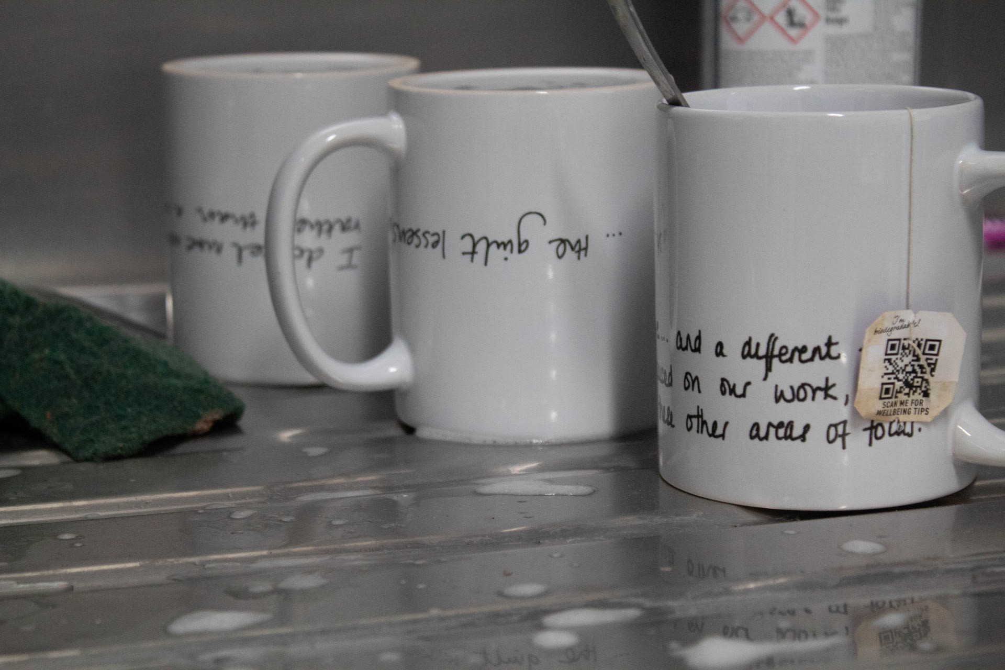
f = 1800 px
approx. length of the mug handle at (283, 256) (millimeters): 70
lens-to-white ceramic mug at (502, 252) distance (millimeters): 490
the tea bag paper tag - width (millimeters): 26
the mug rim at (846, 89) / the mug base at (832, 502) distance (millimeters): 110
length (the mug base at (832, 502)) (millimeters): 76
